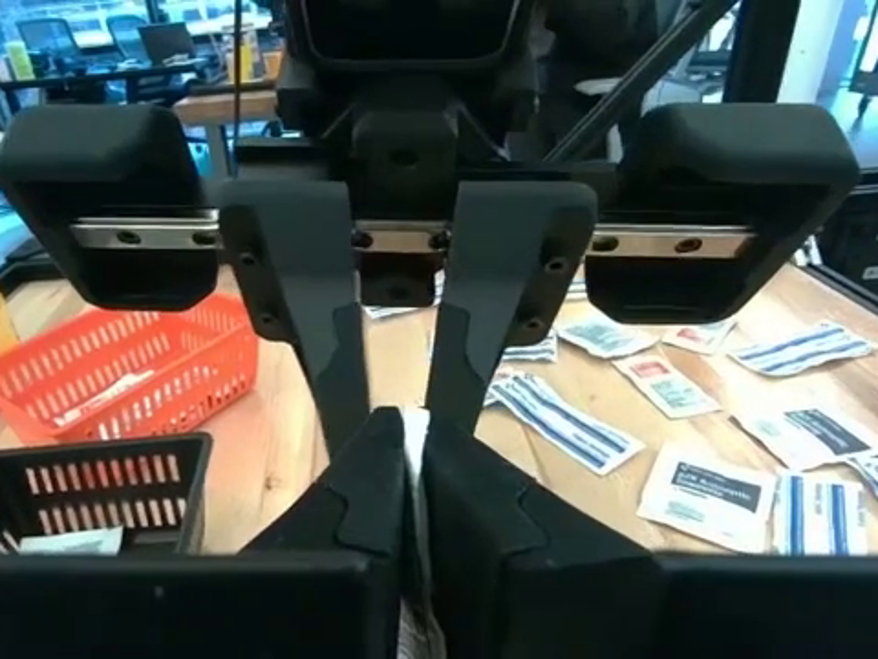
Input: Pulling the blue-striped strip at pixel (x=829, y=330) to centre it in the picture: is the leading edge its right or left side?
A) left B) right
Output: A
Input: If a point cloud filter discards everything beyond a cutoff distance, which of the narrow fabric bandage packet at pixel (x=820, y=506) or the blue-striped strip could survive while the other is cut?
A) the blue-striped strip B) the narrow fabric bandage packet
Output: B
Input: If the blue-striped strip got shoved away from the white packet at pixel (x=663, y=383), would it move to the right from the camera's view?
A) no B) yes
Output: B
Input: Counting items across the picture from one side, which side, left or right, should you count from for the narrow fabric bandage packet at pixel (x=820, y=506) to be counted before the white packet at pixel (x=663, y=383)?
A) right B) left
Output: A
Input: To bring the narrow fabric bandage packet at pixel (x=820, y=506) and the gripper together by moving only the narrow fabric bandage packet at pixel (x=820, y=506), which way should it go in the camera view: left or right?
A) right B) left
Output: B
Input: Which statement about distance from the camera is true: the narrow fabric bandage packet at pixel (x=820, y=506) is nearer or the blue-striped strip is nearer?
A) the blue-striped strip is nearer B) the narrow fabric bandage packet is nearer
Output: B
